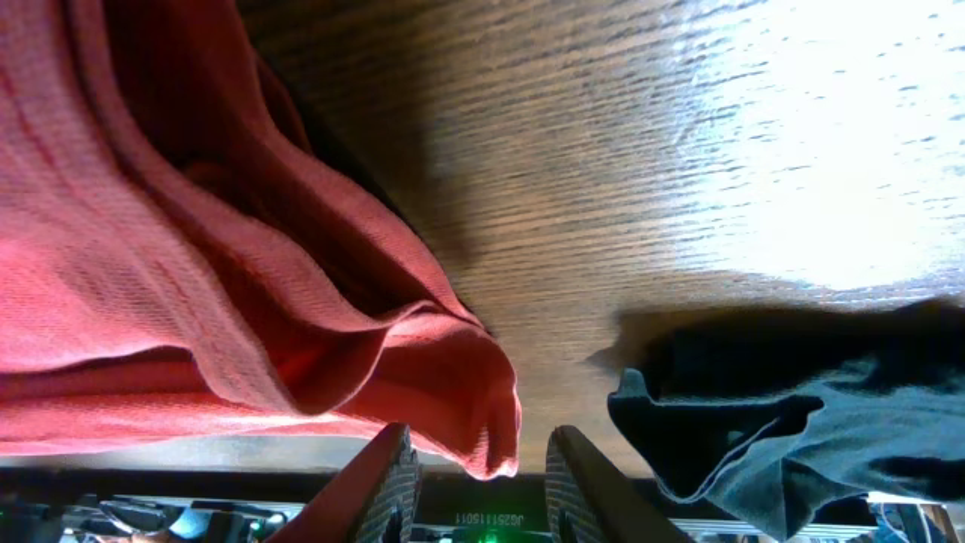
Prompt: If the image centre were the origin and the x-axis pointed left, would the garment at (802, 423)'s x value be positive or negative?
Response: negative

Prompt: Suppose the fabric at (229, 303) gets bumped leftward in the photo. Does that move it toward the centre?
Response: no

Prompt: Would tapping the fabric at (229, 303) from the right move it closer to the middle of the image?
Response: no

